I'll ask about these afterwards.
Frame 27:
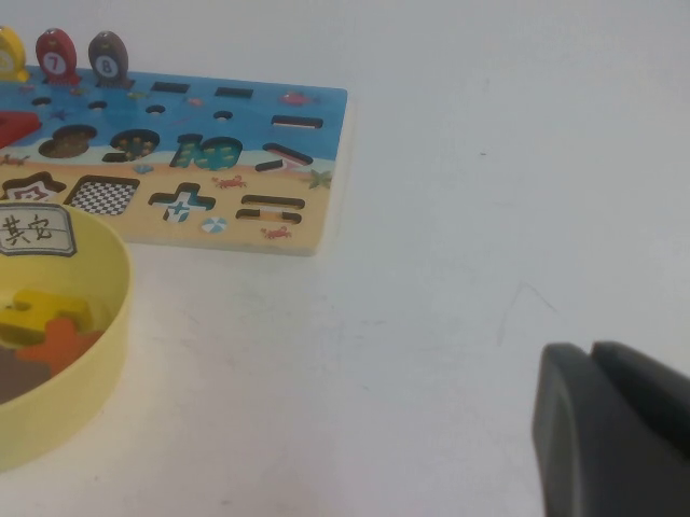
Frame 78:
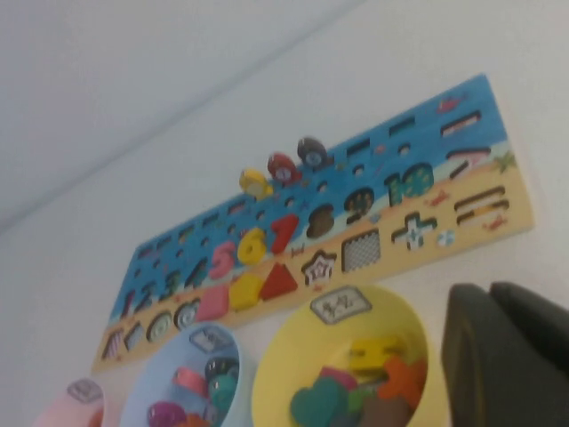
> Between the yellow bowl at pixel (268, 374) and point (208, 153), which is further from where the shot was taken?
Point (208, 153)
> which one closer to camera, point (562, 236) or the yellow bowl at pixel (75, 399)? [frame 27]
The yellow bowl at pixel (75, 399)
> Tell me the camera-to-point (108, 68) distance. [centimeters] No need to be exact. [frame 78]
81 cm
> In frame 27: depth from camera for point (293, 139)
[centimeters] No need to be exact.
41 cm
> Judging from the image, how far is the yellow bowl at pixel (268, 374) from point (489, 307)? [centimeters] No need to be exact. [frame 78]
27 cm
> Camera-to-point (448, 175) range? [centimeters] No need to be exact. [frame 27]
38 cm
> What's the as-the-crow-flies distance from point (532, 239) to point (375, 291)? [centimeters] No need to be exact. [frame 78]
10 cm
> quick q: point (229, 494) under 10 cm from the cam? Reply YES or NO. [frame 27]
NO
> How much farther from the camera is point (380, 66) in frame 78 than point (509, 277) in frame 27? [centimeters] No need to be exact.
25 cm
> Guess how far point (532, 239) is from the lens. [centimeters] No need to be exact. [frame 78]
33 cm
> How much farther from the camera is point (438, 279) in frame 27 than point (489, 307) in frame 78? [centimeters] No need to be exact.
22 cm
